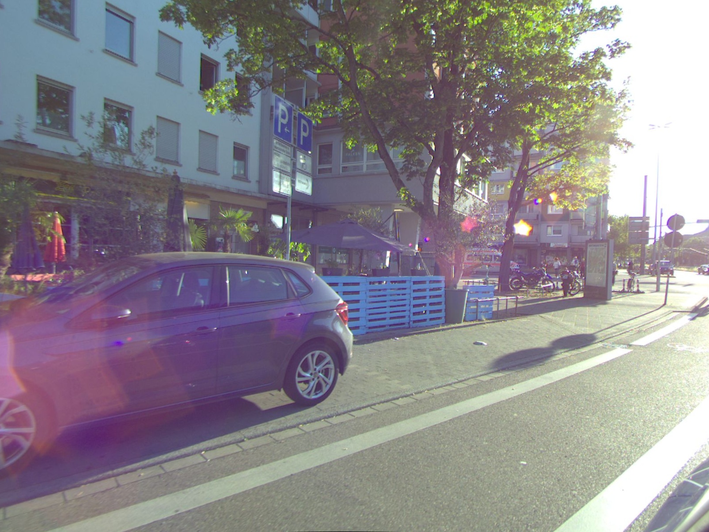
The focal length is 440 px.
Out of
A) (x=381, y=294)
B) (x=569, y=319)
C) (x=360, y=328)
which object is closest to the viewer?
(x=360, y=328)

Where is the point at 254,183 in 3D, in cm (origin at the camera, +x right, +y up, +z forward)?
(-465, 369, 2028)

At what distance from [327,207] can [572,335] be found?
670 inches

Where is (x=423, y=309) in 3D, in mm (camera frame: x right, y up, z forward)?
(1428, -852, 9114)

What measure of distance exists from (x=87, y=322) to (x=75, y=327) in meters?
0.17

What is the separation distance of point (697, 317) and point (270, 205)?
16.9m

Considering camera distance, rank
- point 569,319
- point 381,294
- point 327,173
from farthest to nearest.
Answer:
point 327,173, point 569,319, point 381,294

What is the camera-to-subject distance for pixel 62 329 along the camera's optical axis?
9.95ft

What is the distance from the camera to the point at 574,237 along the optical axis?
187 ft

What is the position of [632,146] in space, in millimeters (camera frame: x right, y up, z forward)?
(11326, 4702, 18178)

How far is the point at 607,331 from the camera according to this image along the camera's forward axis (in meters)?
9.81

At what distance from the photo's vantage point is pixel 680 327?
1069 centimetres

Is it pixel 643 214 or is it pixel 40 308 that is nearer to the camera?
pixel 40 308

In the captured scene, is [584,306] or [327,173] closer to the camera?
[584,306]

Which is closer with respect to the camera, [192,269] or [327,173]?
[192,269]

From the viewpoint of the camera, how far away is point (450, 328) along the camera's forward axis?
9023 millimetres

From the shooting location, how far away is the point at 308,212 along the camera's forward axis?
80.0ft

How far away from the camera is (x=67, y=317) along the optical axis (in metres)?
3.10

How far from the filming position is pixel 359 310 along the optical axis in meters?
7.89

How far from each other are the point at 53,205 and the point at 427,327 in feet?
21.5

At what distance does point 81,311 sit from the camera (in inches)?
125

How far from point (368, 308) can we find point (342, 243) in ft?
4.23

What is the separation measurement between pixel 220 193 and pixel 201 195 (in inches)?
47.8
